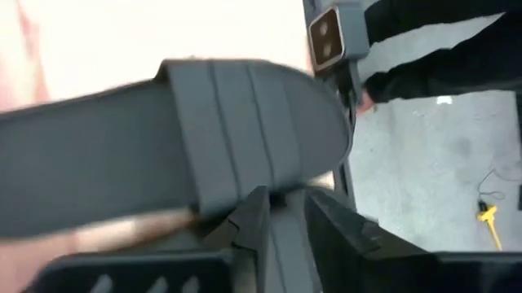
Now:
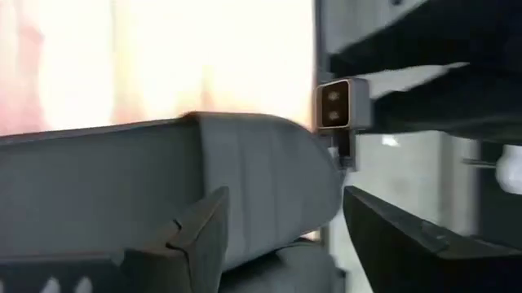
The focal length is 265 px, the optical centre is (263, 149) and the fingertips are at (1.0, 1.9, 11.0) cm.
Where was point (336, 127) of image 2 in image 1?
[332, 62]
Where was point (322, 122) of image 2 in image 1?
[316, 59]
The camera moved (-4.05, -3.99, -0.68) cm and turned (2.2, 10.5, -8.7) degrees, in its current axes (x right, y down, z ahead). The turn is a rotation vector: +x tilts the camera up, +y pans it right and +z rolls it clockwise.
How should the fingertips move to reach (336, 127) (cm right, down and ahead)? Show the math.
Match in image 1: (332, 62)
Lens distortion: small
Without the rotation = (332, 62) rotated by (-2.2, -10.5, 8.7) degrees = (293, 83)
Disparity in y = 83 - 127 = -44 px
Pixels from centre = 83 - 149 = -66 px
Depth = (focal length * move down - pixels from centre * move ahead) / disparity = (265 * (-3.99) - (-66) * (-0.68)) / (-44) = (-1057.35 - 44.88) / (-44) = -1102.23 / (-44) = 25.1 cm
Right of the camera = (x - centre x) * depth / focal length = (336 - 263) * 25.1 / 265 = 6.9 cm
Down from the camera = (y - centre y) * depth / focal length = (127 - 149) * 25.1 / 265 = -2.1 cm
From the fingertips = (right, down, depth) - fingertips = (6.9, -2.1, 25.1) - (1.0, 1.9, 11.0) = (5.9, -4.0, 14.1) cm
Between the fingers? no
